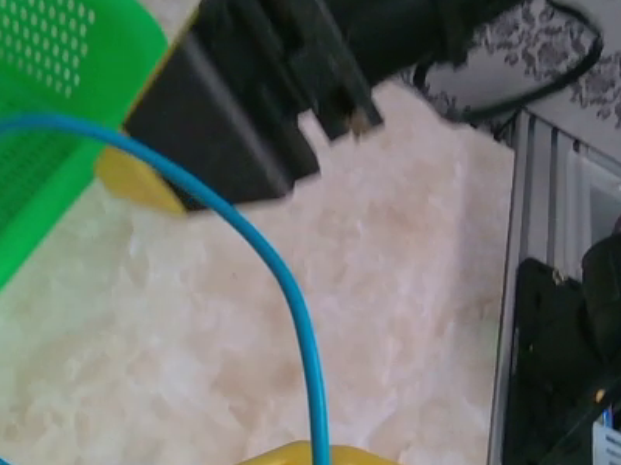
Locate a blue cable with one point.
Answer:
[295, 299]

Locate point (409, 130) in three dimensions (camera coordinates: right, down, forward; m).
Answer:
(0.093, -0.095, 0.577)

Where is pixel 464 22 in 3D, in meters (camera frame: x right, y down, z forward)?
(0.052, -0.071, 0.208)

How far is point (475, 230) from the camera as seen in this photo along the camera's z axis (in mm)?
536

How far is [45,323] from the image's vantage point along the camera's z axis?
13.78 inches

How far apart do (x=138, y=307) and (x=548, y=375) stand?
0.294m

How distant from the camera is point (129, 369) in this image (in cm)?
35.4

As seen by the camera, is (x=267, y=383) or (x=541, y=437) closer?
(x=267, y=383)

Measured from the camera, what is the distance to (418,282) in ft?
1.562

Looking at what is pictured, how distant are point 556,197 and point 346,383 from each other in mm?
333

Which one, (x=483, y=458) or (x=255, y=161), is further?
(x=483, y=458)

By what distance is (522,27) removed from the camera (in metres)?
0.610

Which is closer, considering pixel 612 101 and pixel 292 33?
pixel 292 33

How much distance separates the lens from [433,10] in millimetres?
203

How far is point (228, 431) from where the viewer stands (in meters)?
0.355

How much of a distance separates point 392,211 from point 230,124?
33.5cm

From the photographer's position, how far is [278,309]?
415mm

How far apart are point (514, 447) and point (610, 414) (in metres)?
0.116
